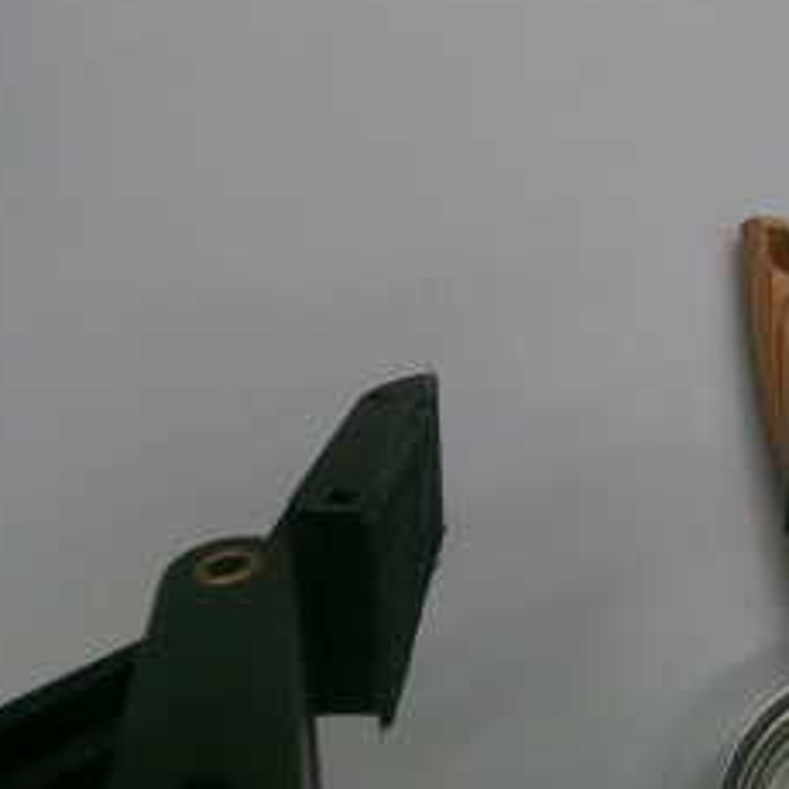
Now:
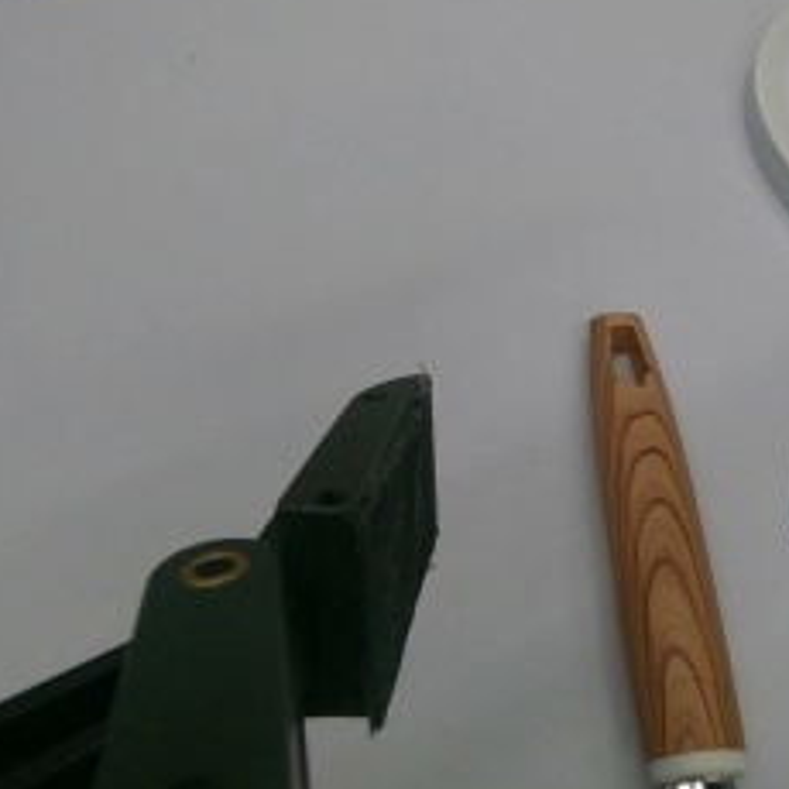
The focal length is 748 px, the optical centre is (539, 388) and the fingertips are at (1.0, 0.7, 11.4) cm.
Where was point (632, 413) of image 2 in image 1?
out of view
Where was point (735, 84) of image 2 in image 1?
out of view
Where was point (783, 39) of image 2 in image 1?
out of view
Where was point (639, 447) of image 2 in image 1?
out of view
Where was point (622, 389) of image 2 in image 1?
[780, 277]
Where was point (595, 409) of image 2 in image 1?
[747, 298]
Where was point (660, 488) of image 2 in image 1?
out of view
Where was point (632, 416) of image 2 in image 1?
out of view
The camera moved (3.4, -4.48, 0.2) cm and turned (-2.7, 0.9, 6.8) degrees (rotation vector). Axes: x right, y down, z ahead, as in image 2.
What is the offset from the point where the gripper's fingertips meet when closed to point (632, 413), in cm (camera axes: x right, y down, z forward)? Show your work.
In image 1: out of view, so can't triangulate
Depth ≈ 18.4 cm
Right of the camera = (x − centre x) × depth ÷ focal length = (632 − 539) × 18.4 ÷ 748 = 2.3 cm
Down from the camera = (y − centre y) × depth ÷ focal length = (413 − 388) × 18.4 ÷ 748 = 0.6 cm
Offset = (right, down, depth) − fingertips = (2.3, 0.6, 18.4) − (1.0, 0.7, 11.4) = (1.3, -0.1, 7.0) cm
If I closed now, would that point be between the fingertips? no
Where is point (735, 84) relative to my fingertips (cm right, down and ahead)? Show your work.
In image 1: out of view, so can't triangulate
Depth ≈ 29.6 cm
Right of the camera = (x − centre x) × depth ÷ focal length = (735 − 539) × 29.6 ÷ 748 = 7.8 cm
Down from the camera = (y − centre y) × depth ÷ focal length = (84 − 388) × 29.6 ÷ 748 = -12.0 cm
Offset = (right, down, depth) − fingertips = (7.8, -12.0, 29.6) − (1.0, 0.7, 11.4) = (6.8, -12.7, 18.2) cm
If I closed now, would that point be between the fingertips? no
